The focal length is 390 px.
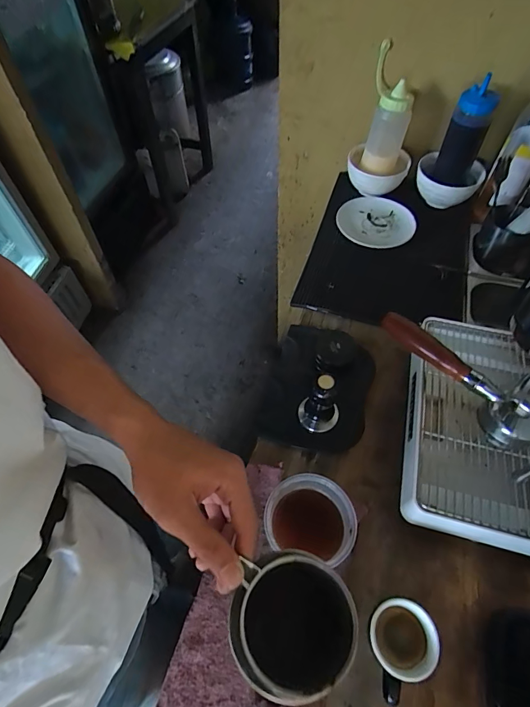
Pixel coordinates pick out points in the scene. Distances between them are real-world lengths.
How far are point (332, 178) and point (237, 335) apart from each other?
0.765 m

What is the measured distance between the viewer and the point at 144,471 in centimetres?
27.1

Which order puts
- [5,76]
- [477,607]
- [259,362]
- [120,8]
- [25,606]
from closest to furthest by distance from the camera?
[25,606] < [477,607] < [5,76] < [259,362] < [120,8]

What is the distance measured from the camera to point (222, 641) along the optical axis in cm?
40.3

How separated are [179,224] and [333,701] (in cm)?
197.3

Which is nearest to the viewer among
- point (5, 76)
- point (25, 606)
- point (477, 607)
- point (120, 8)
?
point (25, 606)

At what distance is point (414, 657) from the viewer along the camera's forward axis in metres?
0.367

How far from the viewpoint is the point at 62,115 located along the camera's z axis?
1.456 meters

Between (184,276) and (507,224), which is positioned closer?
(507,224)

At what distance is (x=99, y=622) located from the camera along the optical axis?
0.999 feet

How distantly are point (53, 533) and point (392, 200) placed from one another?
0.826m

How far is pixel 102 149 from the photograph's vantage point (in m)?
1.614

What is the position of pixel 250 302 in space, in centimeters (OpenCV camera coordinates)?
(-6.4, -22.5, 170.8)

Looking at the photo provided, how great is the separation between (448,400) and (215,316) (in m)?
1.220

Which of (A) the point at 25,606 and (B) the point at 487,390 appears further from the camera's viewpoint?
(B) the point at 487,390

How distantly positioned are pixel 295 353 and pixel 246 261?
4.293 feet

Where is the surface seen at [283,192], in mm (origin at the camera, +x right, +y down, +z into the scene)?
(48, -427, 1033)

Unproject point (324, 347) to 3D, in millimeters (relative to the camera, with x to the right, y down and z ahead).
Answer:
(90, -9, 584)

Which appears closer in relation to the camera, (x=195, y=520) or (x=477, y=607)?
(x=195, y=520)

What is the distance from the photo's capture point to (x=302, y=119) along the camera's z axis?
2.779 feet

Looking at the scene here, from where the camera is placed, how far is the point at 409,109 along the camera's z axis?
74.2 centimetres

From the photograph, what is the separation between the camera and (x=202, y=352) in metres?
1.555

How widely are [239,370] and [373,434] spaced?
0.993 meters
